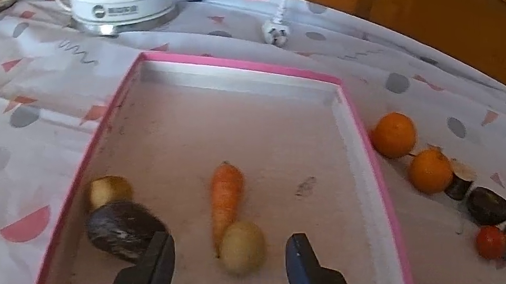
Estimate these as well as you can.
[INFO] the pale round fruit at <244, 243> distance from viewpoint (cm): 16.5
[INFO] the pale round fruit at <244, 243> breadth (cm): 2.5
